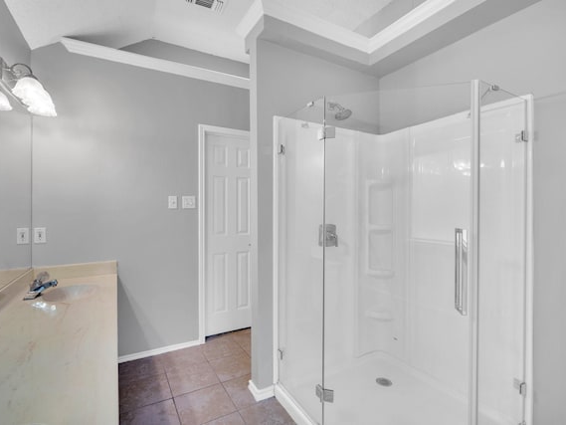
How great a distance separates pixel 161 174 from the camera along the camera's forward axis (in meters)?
2.45

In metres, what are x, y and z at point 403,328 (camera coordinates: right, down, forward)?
(0.83, 0.80, 1.94)

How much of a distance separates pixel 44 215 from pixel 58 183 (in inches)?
9.9

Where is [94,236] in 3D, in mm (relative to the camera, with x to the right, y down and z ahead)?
(-1492, 188, 2208)

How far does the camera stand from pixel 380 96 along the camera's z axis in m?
1.83

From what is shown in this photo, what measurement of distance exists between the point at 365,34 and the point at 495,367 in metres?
2.68

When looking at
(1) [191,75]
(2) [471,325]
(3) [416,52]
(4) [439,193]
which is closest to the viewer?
(2) [471,325]

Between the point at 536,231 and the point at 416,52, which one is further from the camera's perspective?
the point at 416,52

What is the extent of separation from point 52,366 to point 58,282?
56.6 inches

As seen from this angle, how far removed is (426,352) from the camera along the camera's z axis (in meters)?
1.87

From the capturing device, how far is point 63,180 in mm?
2092

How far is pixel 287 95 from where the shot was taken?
2.03 m

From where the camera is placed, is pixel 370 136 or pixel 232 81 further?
pixel 232 81

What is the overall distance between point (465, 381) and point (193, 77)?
10.0 feet

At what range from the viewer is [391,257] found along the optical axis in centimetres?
191

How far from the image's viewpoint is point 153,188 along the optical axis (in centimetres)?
242

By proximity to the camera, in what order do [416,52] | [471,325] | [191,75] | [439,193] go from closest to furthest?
1. [471,325]
2. [439,193]
3. [416,52]
4. [191,75]

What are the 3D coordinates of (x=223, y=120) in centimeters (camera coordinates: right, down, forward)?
(-58, -89, 272)

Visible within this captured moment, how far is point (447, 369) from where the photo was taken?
176 cm

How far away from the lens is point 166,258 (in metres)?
2.48

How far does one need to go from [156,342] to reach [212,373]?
0.63 metres

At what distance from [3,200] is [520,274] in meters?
2.91

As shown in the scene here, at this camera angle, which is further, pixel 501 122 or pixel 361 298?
pixel 361 298
